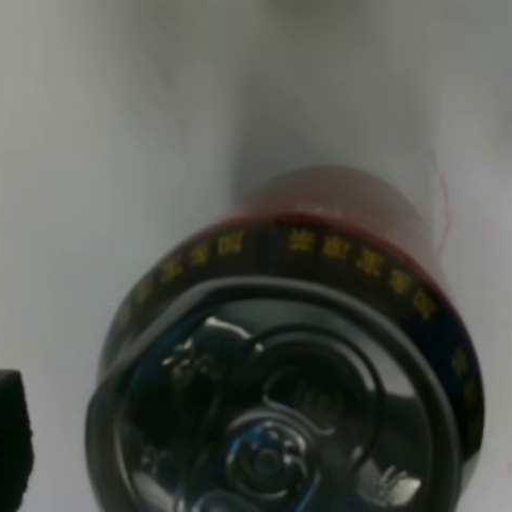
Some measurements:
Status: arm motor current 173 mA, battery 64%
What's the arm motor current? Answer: 173 mA
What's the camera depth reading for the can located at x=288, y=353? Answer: 0.091 m
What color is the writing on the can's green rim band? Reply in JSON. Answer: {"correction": "the band is dark, not green", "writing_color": "yellow"}
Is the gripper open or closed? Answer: Can't tell; only a dark edge shows
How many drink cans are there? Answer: One
